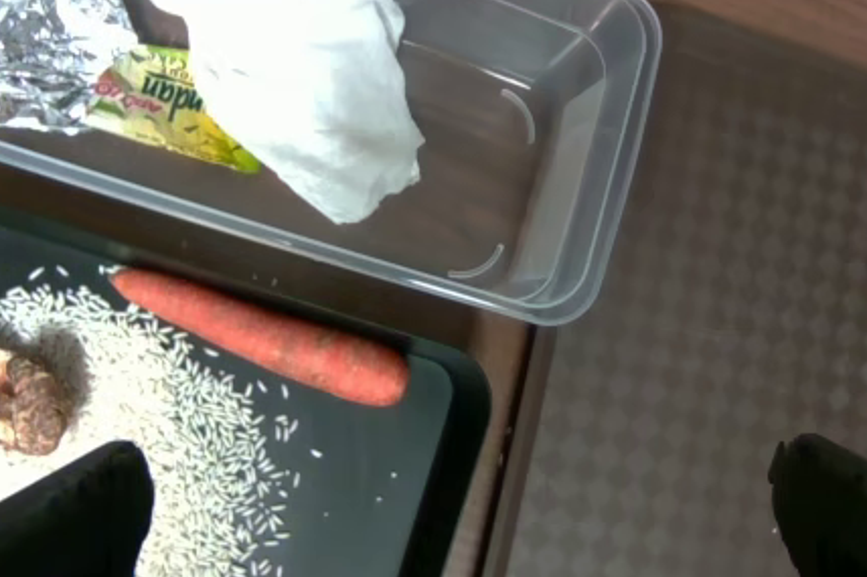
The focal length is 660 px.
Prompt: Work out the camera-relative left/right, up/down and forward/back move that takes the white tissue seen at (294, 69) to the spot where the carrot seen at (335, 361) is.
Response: 1.9 centimetres right / 12.8 centimetres down / 0.7 centimetres back

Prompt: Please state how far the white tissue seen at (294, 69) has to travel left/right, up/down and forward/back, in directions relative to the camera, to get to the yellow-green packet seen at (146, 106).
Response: 6.6 centimetres left / 1.6 centimetres down / 0.0 centimetres back

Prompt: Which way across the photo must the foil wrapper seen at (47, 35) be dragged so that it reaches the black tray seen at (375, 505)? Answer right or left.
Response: right

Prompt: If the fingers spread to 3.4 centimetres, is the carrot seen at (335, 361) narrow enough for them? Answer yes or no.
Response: yes

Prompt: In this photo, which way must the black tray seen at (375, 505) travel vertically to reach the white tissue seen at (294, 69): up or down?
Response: up

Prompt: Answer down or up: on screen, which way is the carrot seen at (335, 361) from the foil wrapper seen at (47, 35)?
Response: down

